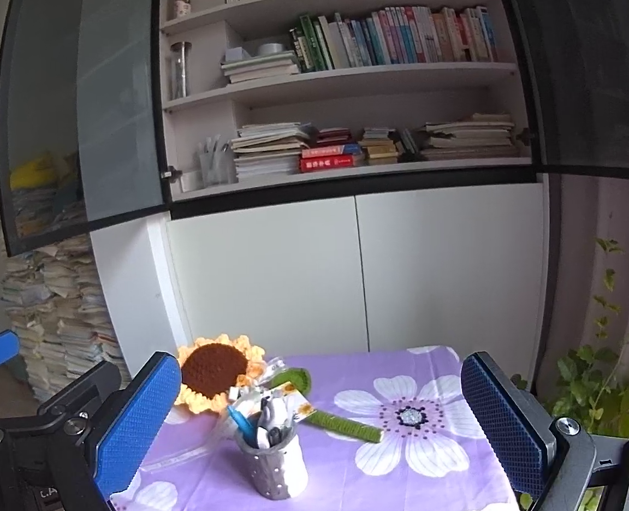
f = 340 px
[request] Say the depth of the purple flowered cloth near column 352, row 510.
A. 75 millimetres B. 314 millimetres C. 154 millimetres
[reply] B. 314 millimetres
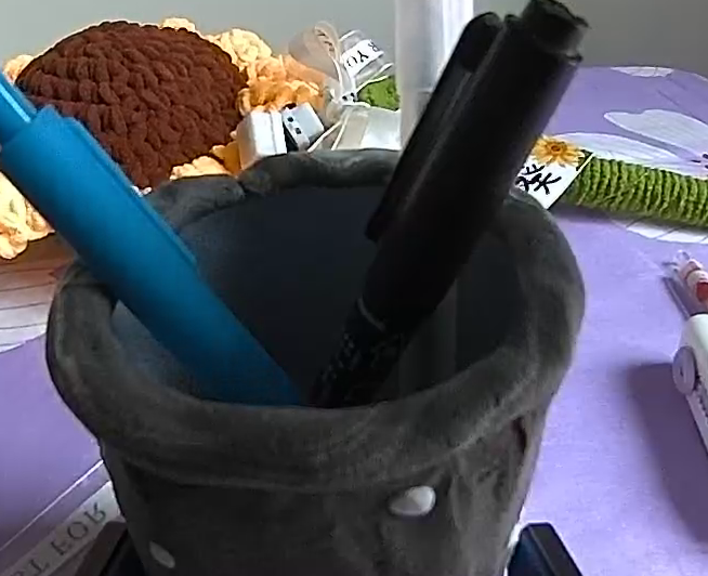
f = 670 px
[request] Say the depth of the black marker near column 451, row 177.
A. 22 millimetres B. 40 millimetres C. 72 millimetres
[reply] C. 72 millimetres
